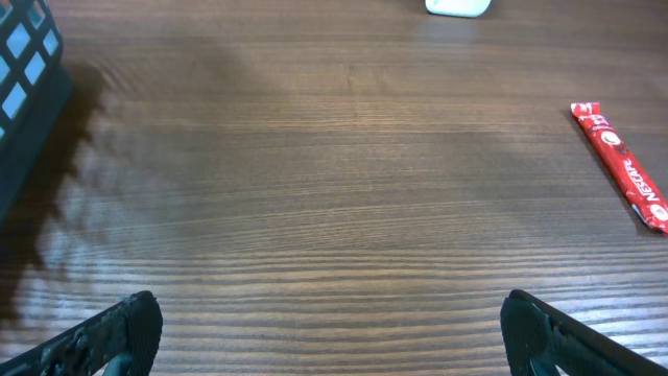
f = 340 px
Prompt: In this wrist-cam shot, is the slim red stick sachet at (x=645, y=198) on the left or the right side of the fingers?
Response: right

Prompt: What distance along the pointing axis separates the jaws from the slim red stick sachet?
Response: 19.3 centimetres

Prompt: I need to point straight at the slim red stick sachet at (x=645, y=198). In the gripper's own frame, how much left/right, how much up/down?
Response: right: 27.6 centimetres / down: 6.7 centimetres

